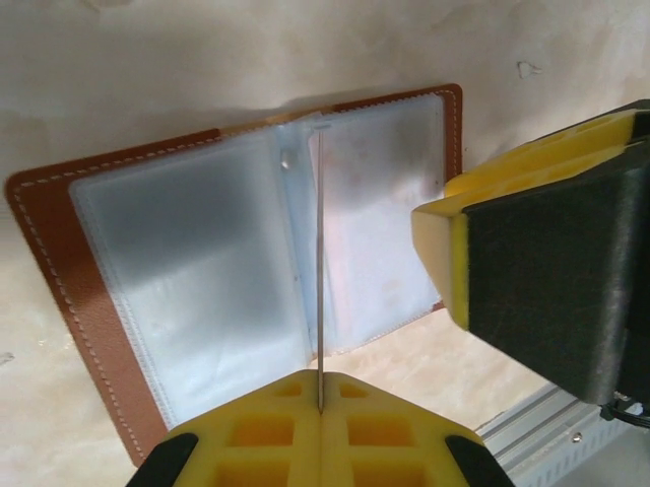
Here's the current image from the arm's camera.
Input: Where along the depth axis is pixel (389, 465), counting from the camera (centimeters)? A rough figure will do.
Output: 6
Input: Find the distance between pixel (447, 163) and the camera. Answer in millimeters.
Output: 172
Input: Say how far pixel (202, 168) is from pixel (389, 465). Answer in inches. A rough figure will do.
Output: 4
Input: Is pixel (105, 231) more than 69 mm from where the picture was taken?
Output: yes
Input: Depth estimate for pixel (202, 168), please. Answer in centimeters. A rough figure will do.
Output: 13
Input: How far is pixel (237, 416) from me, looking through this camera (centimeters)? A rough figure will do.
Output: 7
